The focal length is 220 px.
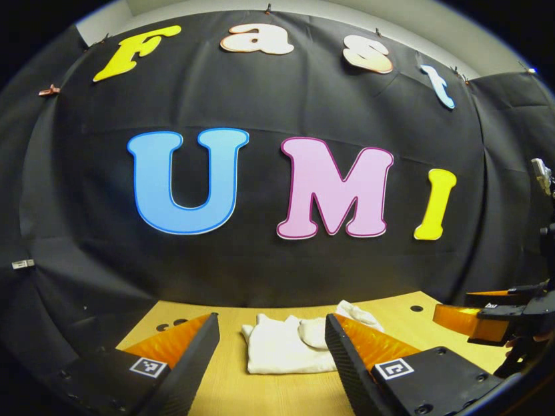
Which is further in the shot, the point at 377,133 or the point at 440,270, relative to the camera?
the point at 440,270

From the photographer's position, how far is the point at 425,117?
559mm

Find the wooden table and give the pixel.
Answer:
(275, 406)

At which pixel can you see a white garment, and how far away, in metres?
[285, 343], 0.459 metres

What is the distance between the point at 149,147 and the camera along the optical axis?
492 mm

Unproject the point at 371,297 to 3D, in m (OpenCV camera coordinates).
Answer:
(0.354, 0.371, 0.678)

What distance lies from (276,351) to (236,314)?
247mm

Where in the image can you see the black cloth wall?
(275, 258)

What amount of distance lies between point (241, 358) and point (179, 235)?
0.415 m

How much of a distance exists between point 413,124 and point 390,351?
2.471 ft

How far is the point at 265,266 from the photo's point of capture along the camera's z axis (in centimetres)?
60.9

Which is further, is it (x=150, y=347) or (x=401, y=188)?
(x=401, y=188)

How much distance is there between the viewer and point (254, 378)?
33.2 centimetres

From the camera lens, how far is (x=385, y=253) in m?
0.629

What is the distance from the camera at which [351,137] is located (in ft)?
1.835

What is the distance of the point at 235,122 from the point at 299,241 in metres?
0.415

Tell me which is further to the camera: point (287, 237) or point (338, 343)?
point (287, 237)

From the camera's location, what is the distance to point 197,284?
23.95 inches

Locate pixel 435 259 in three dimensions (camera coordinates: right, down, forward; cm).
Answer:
(63.6, 21.8, 65.8)

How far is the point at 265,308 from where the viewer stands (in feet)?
2.182
